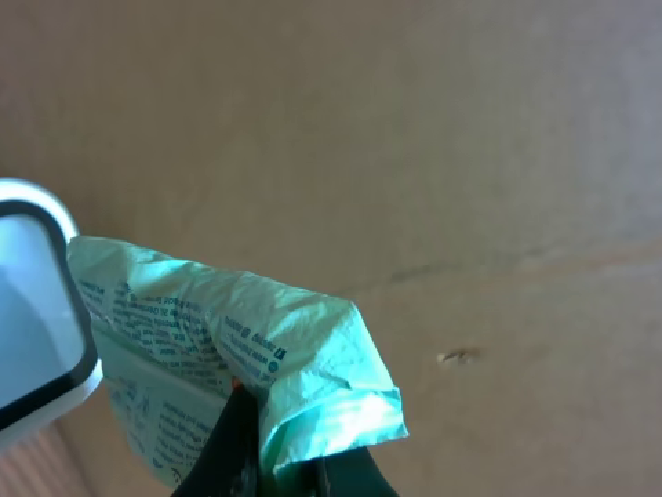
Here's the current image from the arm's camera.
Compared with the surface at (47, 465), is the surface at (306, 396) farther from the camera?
No
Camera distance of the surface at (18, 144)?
8.5 inches
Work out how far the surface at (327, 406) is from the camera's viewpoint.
3.0 inches
